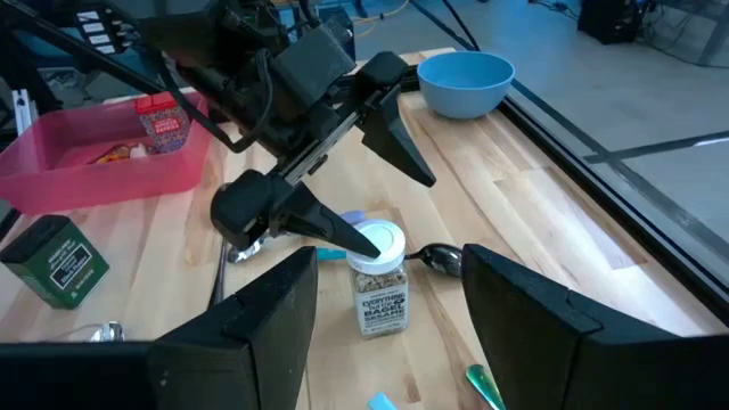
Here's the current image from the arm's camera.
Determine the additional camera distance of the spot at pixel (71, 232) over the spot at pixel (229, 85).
The depth gap between the spot at pixel (229, 85) and the farther spot at pixel (71, 232) is 10.8 cm.
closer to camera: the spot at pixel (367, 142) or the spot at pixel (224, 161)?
Of the spot at pixel (367, 142) and the spot at pixel (224, 161), the shallower in depth is the spot at pixel (367, 142).
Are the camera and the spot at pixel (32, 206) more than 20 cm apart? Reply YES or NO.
YES
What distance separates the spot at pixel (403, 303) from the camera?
In camera coordinates, the spot at pixel (403, 303) has a depth of 29.6 cm.
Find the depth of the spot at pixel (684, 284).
In this image, the depth of the spot at pixel (684, 284) is roughly 34.7 cm.
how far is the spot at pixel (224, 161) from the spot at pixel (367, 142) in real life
The spot at pixel (224, 161) lies at a distance from the spot at pixel (367, 142) of about 32.6 cm.
